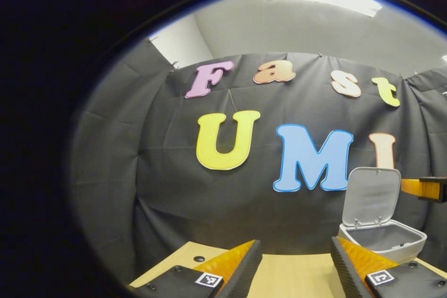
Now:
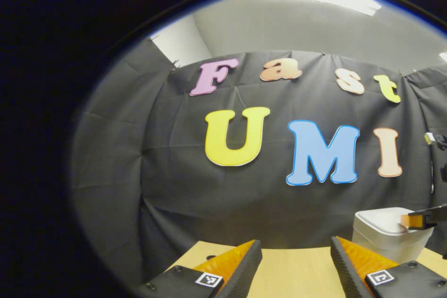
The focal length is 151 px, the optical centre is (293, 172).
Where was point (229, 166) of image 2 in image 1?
[218, 169]
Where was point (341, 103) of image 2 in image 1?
[336, 106]
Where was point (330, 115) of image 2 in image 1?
[322, 119]
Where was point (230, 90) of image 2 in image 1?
[223, 93]
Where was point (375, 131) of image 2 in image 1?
[371, 136]
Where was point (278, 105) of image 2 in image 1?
[270, 108]
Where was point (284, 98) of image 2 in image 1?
[276, 102]
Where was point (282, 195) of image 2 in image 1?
[269, 200]
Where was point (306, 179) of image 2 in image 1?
[294, 185]
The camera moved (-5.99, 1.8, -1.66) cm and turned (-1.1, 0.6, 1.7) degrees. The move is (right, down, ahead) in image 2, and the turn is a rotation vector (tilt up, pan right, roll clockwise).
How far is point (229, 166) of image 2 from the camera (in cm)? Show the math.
Match in image 1: (218, 169)
Lens distortion: too large to triangulate
Depth by eye ≈ 65.2 cm
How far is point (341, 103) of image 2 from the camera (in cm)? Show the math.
Match in image 1: (336, 106)
Lens distortion: too large to triangulate
Depth by eye ≈ 73.8 cm
